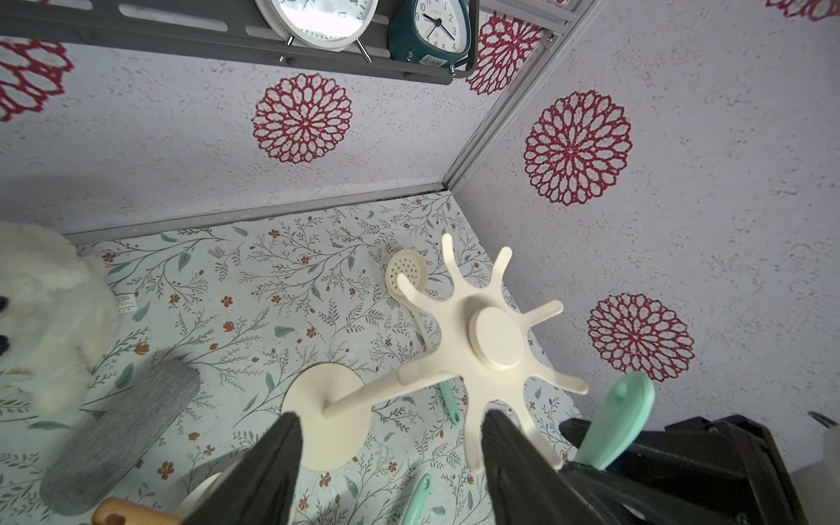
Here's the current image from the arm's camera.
Input: Determine the left-right offset of the white plush dog located at 59,320 from the fingertips. Measure in millimeters.
Output: left: 347 mm
Input: Along the tool's pointing axis, how far past the tip is the white plush dog located at 59,320 in millimeters?
Output: roughly 178 mm
